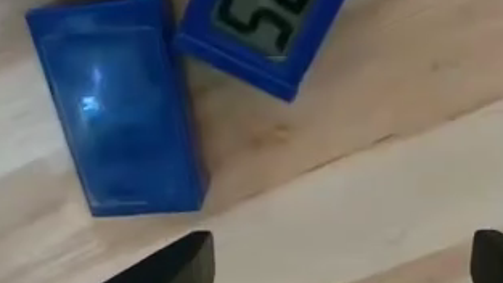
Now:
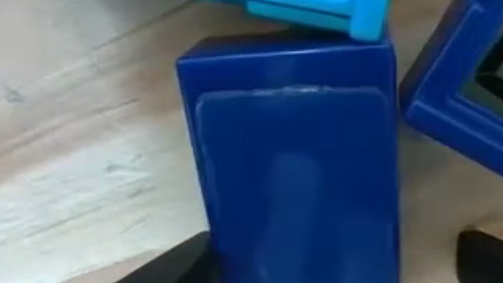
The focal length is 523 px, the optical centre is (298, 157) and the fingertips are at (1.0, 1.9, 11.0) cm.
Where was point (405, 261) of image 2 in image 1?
[212, 156]
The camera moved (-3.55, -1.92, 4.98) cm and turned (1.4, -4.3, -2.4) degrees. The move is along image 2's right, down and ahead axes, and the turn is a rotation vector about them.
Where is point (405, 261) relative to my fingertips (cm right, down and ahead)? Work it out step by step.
Same point in image 1: (212, 156)
Lens distortion: small
Corrected for the turn = (212, 156) rotated by (-1.4, 4.3, 2.4) degrees = (252, 166)
Parallax in x = 252 - 405 = -153 px
Pixels from centre = 252 - 298 = -46 px
Depth = (focal length * move right - pixels from centre * move ahead) / parallax = (523 * (-3.55) - (-46) * 4.98) / (-153) = (-1856.65 - (-229.08)) / (-153) = -1627.57 / (-153) = 10.6 cm
Right of the camera = (x - centre x) * depth / focal length = (405 - 298) * 10.6 / 523 = 2.2 cm
Down from the camera = (y - centre y) * depth / focal length = (261 - 157) * 10.6 / 523 = 2.1 cm
Offset = (right, down, depth) - fingertips = (2.2, 2.1, 10.6) - (1.0, 1.9, 11.0) = (1.2, 0.2, -0.4) cm
If I closed now, would that point be between the fingertips? yes
